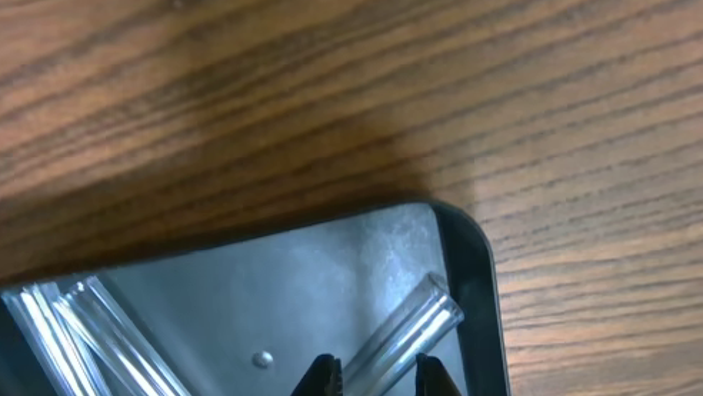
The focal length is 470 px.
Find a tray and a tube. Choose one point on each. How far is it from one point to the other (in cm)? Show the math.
Tray: at (490, 335), depth: about 17.0 cm
Tube: at (407, 333), depth: about 18.6 cm
Offset across the image: about 2.9 cm
Depth offset = 18.6 - 17.0 = 1.6 cm
Total distance = sqrt(offset across the image^2 + depth offset^2) = sqrt(2.9^2 + 1.6^2) = 3.3 cm
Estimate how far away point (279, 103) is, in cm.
15.9
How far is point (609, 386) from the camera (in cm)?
20.0
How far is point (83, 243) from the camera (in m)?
0.17
